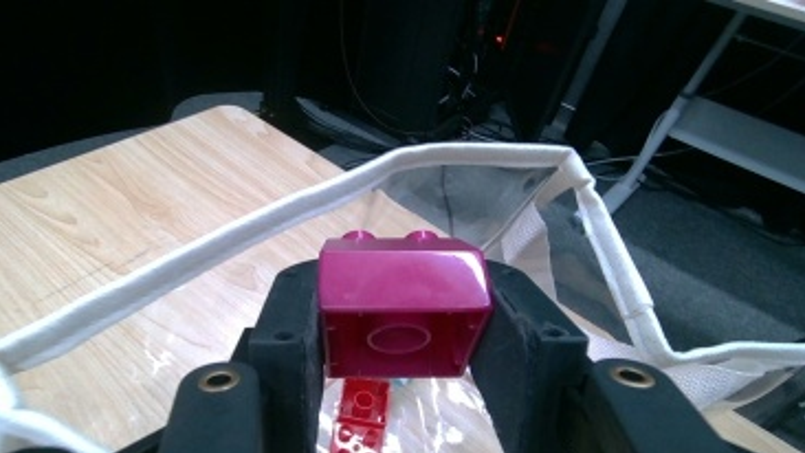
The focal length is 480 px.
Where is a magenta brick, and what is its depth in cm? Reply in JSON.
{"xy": [403, 304], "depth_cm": 8.8}
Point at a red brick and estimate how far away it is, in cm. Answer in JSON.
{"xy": [361, 429], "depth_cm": 29.7}
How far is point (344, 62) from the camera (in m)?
1.564
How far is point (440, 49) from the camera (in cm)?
145.8
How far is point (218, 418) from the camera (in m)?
0.060
